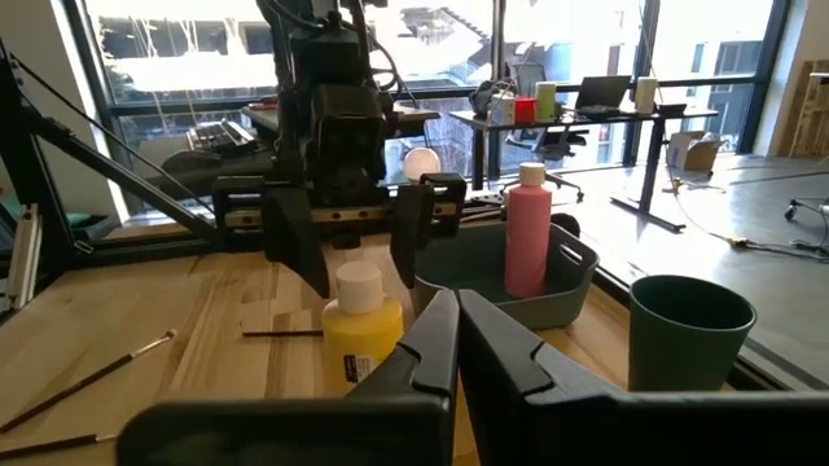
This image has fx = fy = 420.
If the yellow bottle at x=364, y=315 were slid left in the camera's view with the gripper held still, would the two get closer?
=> No.
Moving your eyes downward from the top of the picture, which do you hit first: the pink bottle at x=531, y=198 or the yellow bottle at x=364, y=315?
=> The pink bottle.
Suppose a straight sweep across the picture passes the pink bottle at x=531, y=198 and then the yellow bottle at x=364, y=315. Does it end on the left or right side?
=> Left.
